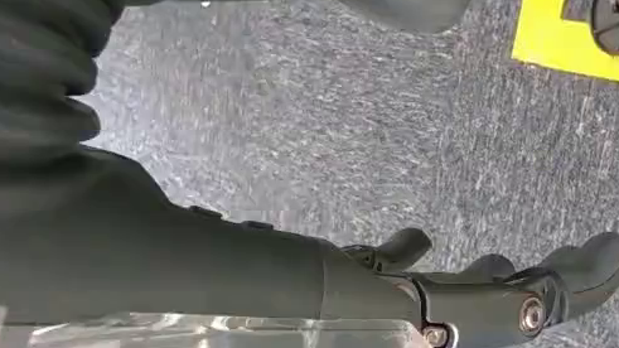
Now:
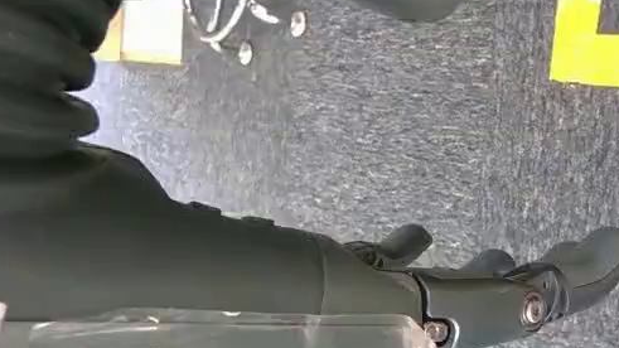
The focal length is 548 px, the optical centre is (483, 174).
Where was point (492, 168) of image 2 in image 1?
[449, 139]
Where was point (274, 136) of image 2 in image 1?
[233, 85]
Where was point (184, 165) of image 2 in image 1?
[136, 104]
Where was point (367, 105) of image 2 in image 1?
[330, 63]
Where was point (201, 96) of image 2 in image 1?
[156, 34]
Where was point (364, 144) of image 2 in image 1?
[325, 102]
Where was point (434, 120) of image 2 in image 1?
[396, 85]
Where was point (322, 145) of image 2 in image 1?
[281, 98]
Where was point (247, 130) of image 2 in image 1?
[205, 75]
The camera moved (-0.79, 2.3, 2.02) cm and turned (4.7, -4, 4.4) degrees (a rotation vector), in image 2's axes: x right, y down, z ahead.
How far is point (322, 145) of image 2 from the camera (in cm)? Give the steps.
Same point in image 1: (281, 98)
Lens distortion: small
With the camera's turn undone = (281, 98) rotated by (-4.7, 4, -4.4) degrees = (321, 158)
Parallax in y = 158 − 145 = 13 px
Pixels from centre = 158 − 174 = -16 px
Depth = (focal length × move down − pixels from centre × move ahead) / parallax = (548 × 2.3 − (-16) × 2.02) / 13 = (1260.4 − (-32.32)) / 13 = 1292.72 / 13 = 99.4 cm
